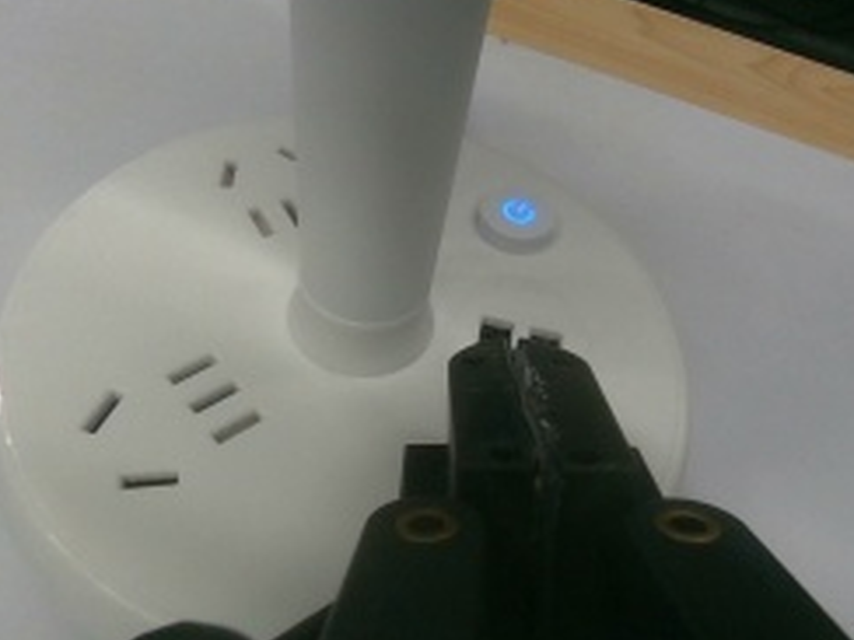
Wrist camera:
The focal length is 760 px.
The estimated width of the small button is 1.6 centimeters.
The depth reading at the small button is 14.9 centimeters.
